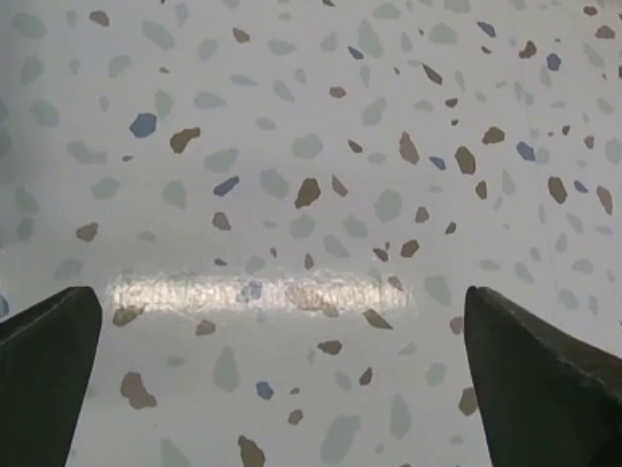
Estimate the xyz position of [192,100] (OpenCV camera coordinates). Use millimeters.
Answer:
(-64, -73, 339)

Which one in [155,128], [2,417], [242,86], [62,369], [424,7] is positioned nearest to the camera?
[2,417]

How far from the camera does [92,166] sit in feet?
1.023

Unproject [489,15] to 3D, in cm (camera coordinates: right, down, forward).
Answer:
(12.5, -15.3, 43.0)

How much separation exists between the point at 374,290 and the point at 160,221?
4.77 inches

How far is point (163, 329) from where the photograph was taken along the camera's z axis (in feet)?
1.002

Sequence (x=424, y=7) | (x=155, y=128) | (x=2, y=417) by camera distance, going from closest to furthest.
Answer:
1. (x=2, y=417)
2. (x=155, y=128)
3. (x=424, y=7)

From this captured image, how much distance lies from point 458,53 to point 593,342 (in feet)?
0.667

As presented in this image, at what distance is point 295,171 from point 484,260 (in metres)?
0.126

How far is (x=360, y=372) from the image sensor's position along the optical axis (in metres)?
0.334

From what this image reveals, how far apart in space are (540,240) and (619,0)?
230mm

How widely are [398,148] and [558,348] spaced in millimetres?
281

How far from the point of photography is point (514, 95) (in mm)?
420

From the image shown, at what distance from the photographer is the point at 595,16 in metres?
0.469

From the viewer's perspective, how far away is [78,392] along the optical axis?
138 millimetres

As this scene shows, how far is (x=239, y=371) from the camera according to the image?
31.2 centimetres

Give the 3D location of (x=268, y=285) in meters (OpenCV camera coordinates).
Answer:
(-0.022, 0.027, 0.329)

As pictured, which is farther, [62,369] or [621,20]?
[621,20]

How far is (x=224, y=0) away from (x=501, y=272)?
231 millimetres

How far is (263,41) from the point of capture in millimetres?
363

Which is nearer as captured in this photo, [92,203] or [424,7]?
[92,203]

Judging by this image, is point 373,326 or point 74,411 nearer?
point 74,411

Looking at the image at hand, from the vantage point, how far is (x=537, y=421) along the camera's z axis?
105 millimetres
